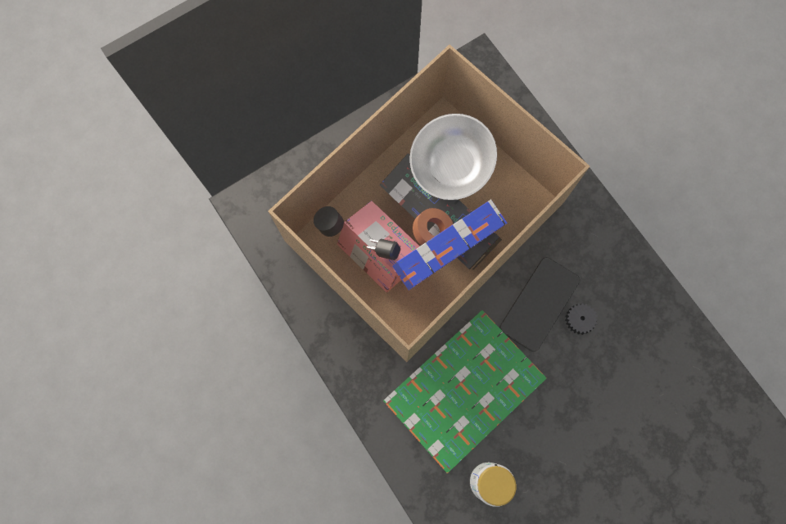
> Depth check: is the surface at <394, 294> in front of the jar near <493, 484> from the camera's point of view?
No
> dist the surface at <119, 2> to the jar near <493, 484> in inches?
83.7 inches
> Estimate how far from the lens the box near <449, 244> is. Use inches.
41.9 inches
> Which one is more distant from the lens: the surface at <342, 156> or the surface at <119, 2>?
The surface at <119, 2>
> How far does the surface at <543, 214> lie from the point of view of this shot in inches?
41.6 inches
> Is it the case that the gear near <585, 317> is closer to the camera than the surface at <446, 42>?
Yes
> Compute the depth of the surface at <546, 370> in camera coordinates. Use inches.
45.8 inches
